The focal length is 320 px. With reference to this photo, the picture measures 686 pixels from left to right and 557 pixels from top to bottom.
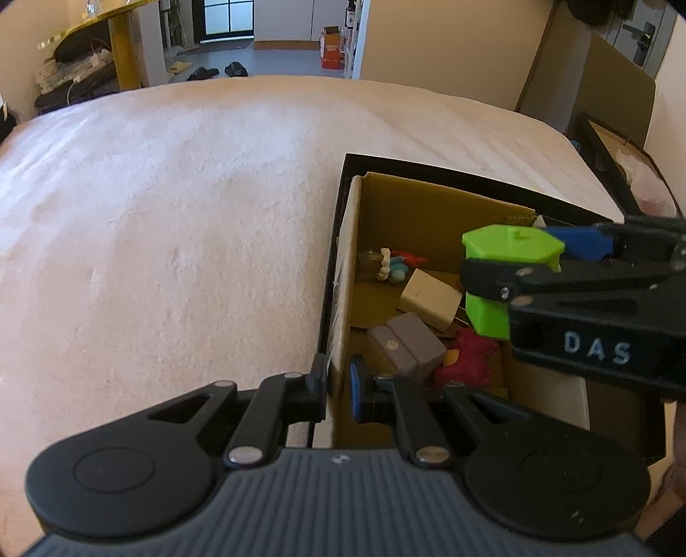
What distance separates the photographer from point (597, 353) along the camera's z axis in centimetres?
6.5

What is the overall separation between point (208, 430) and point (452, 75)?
1.765m

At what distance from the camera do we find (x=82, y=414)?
0.181 metres

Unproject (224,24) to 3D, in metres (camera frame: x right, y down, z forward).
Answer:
(-1.096, -2.507, 2.133)

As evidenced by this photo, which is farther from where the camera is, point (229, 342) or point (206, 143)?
point (206, 143)

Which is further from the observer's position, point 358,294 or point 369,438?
point 358,294

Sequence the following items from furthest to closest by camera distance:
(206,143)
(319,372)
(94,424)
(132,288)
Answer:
1. (206,143)
2. (132,288)
3. (94,424)
4. (319,372)

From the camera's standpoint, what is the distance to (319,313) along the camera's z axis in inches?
10.10

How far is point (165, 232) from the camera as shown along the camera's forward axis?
292 mm

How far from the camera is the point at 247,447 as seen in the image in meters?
0.061

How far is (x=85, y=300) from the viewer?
0.237 m

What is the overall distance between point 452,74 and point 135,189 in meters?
1.595

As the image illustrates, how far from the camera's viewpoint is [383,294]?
0.859ft

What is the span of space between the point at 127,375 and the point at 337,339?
184 millimetres

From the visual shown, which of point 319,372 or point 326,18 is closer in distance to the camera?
point 319,372

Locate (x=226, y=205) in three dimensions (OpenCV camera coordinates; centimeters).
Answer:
(-12.1, -8.6, 31.9)

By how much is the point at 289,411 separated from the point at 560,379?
0.175 meters

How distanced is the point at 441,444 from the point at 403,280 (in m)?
0.214

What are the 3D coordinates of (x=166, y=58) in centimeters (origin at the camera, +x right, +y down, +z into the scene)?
(-151.2, -199.7, 194.4)

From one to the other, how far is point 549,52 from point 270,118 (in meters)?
1.584

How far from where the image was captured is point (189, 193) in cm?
32.9

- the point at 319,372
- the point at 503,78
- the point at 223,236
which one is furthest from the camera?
the point at 503,78

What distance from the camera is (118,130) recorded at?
424mm
